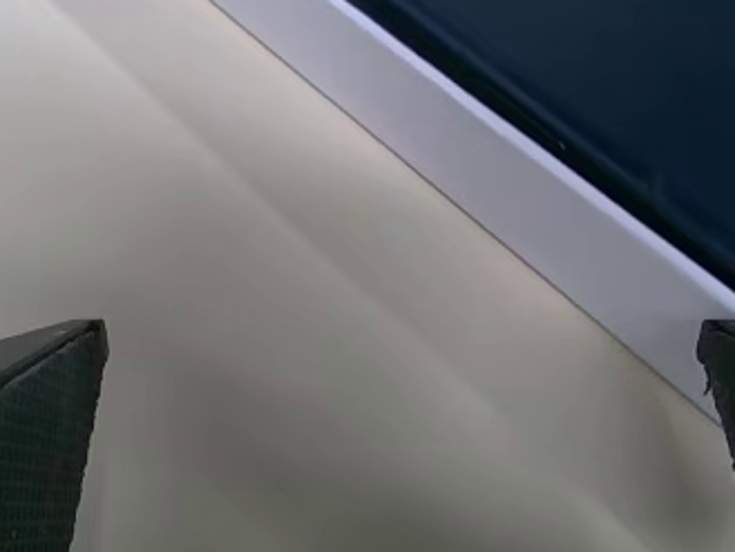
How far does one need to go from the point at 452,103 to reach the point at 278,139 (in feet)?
0.102

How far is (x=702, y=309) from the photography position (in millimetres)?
106

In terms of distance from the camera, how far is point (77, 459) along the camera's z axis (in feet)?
0.288

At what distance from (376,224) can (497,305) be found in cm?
2.1

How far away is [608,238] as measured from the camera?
4.35 inches

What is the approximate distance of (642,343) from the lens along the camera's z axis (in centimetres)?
11.9

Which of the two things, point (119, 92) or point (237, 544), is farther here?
point (119, 92)

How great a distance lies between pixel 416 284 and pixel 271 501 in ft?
0.122

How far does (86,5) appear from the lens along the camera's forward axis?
14.6cm

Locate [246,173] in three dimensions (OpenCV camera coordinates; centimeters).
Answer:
(-1.8, -1.5, 13.1)

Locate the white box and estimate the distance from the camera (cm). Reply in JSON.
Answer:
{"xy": [461, 144], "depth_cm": 12.1}

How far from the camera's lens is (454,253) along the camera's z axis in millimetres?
127

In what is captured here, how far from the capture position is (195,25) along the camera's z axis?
0.147m

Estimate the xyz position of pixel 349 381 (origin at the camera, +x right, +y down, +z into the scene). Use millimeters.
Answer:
(-2, 14, 114)

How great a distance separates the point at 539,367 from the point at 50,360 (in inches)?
2.57

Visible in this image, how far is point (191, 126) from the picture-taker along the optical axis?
0.441ft
